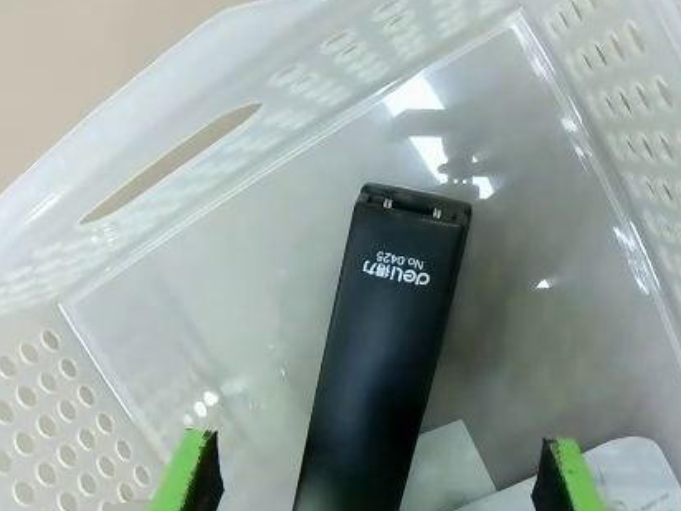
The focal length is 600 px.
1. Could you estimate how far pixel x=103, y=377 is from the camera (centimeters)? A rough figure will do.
21 centimeters.
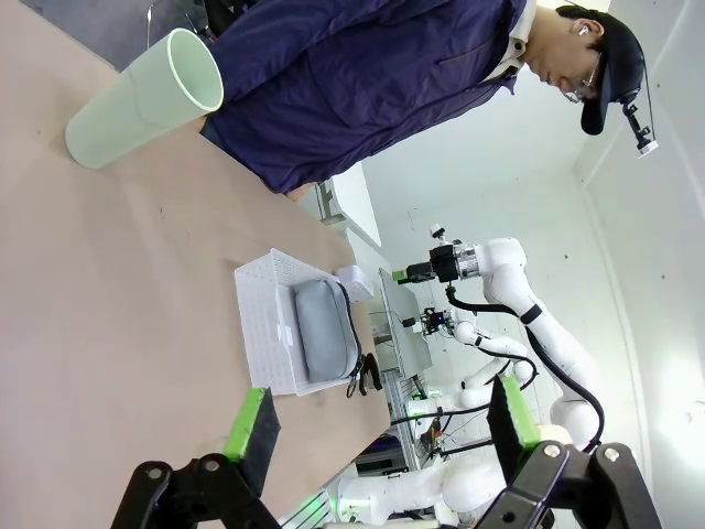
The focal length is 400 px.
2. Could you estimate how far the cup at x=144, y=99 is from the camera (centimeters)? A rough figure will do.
29 centimeters.
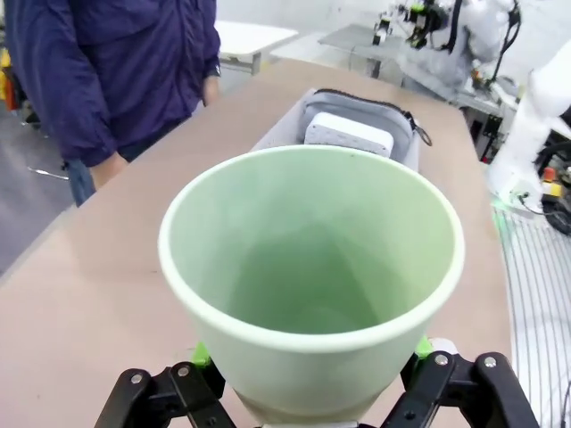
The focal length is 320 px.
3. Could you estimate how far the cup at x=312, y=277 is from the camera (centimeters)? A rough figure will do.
15 centimeters.
